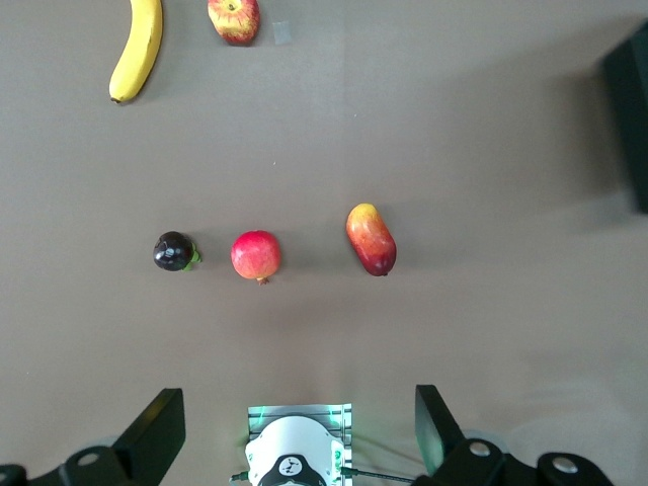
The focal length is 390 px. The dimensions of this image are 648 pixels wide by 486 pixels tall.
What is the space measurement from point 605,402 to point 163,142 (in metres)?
0.942

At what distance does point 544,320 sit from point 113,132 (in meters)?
0.798

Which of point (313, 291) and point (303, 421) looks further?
point (303, 421)

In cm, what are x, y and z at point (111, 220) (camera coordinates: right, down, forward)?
(-35.1, -4.4, 63.5)

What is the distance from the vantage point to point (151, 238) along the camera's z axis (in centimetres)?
64.6

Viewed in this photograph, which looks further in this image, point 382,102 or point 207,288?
point 207,288

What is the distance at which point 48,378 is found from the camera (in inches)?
27.70

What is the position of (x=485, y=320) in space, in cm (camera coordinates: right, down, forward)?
(28.7, 13.2, 70.8)

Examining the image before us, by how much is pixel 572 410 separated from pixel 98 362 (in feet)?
2.966

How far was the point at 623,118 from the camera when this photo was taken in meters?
0.572

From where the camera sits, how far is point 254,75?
589mm

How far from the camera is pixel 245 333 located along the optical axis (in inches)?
27.43

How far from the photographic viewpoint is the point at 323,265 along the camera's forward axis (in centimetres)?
67.0

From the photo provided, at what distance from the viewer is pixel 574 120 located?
24.51 inches

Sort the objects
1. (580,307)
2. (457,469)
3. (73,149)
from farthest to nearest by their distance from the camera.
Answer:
1. (580,307)
2. (73,149)
3. (457,469)

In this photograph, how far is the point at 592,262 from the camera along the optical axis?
68.7 cm

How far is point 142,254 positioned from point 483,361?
639mm

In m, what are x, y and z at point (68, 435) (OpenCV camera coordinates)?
(-0.490, 0.357, 0.736)

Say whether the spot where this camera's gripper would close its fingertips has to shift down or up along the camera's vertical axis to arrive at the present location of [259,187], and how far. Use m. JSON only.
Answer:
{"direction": "up", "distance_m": 0.158}

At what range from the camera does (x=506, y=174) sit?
0.640m

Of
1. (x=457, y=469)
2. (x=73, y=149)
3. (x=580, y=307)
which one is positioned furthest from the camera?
(x=580, y=307)

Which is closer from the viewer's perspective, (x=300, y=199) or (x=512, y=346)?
(x=300, y=199)

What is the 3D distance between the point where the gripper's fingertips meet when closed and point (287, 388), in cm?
60.1

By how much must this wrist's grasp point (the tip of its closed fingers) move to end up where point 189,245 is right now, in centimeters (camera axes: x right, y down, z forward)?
(-20.8, -6.5, 45.9)

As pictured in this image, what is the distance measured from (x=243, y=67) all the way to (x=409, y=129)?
27.0cm

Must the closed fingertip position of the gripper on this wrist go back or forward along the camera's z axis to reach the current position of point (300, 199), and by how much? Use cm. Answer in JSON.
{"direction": "forward", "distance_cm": 47.5}

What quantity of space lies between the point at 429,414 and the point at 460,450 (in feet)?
0.078
